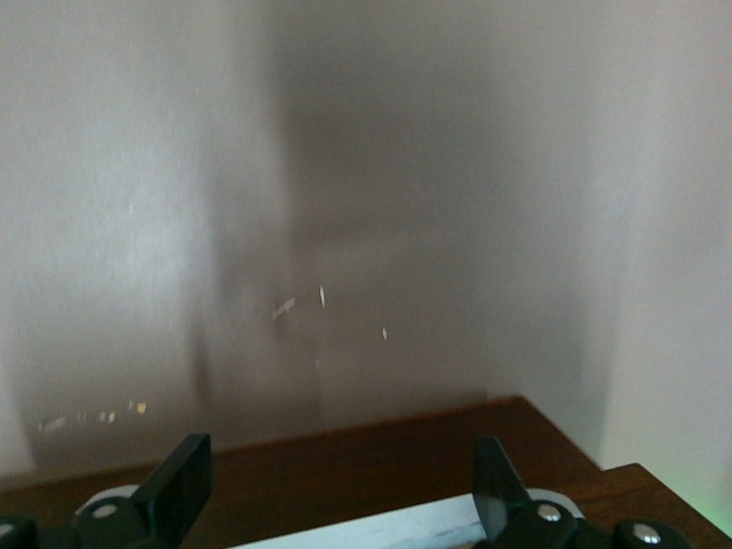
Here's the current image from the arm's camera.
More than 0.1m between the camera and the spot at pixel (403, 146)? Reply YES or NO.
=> YES
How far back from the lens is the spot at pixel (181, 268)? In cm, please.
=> 24.0cm
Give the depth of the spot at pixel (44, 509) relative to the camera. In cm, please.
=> 22.7cm
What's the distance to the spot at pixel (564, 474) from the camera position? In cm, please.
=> 24.4cm
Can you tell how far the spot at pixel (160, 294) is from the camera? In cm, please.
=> 24.1cm
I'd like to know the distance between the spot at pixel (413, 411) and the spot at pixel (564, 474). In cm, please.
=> 10.0cm
